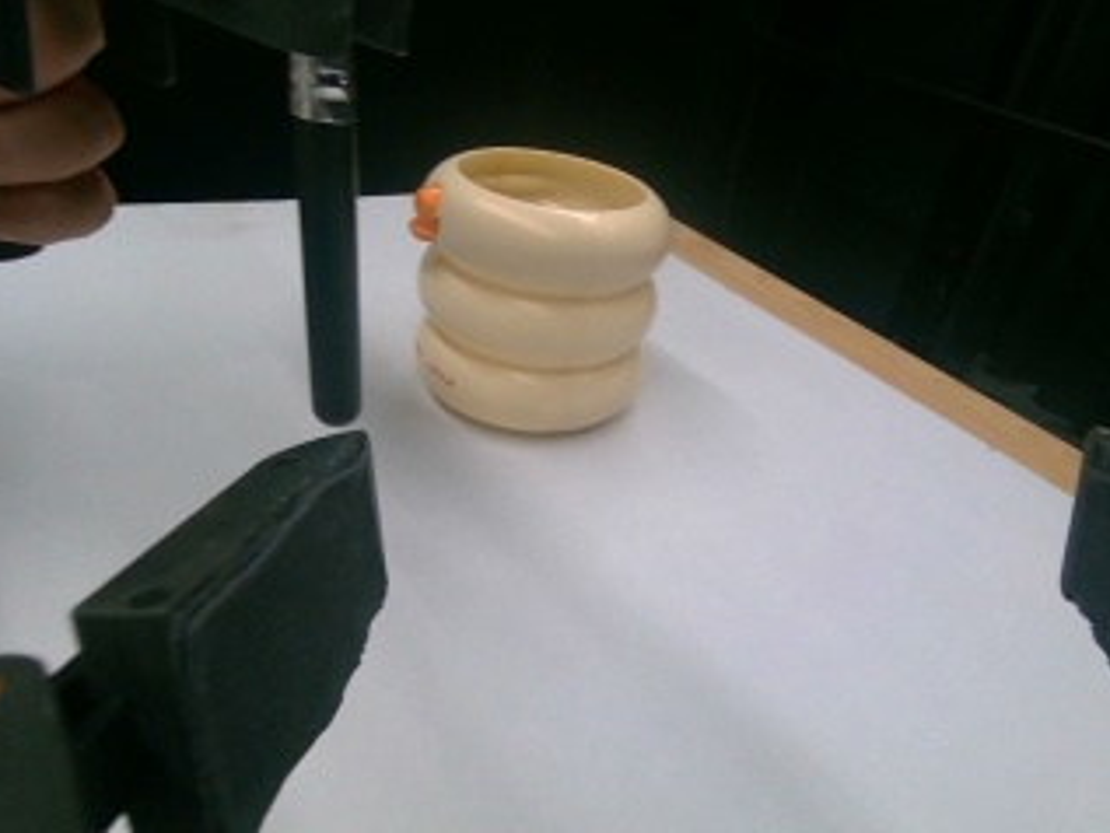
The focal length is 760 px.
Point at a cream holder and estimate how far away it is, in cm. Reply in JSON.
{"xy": [544, 225], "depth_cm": 27.6}
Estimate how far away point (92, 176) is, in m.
0.193
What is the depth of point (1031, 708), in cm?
25.3
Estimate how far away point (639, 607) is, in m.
0.257
